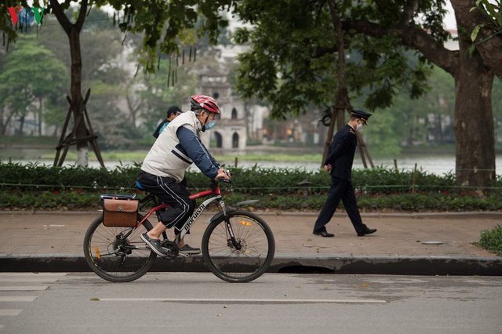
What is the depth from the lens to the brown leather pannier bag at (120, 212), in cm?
1646.5
